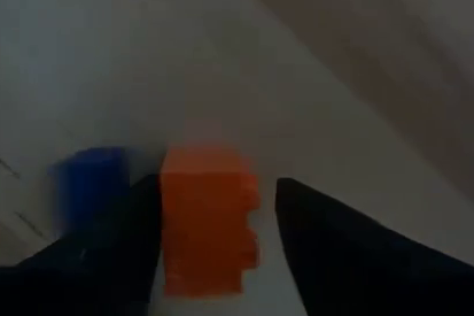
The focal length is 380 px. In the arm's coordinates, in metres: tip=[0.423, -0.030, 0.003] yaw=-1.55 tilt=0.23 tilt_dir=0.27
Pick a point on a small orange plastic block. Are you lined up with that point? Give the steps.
Small orange plastic block: pixel (209, 218)
Going straight down, the gripper lands at: (223, 190)
Error right in the picture ≈ -0.005 m
Error up in the picture ≈ 0.001 m
Picture right, in the arm's axes = (cos(yaw), sin(yaw)) = (cos(-1.55), sin(-1.55)) = (0.021, -1.000)
Picture up, in the arm's axes = (-sin(yaw), cos(yaw)) = (1.000, 0.021)
Move = error right × picture right + error up × picture up = -0.005 × (0.021, -1.000) + 0.001 × (1.000, 0.021) = (0.001, 0.005) m
Goal = tip + move = (0.423, -0.030) + (0.001, 0.005) = (0.424, -0.025) m
Distance to move = √(0.001² + 0.005²) = 0.005 m
Lined up (within 0.02 m)? 0.005 < 0.02, so yes
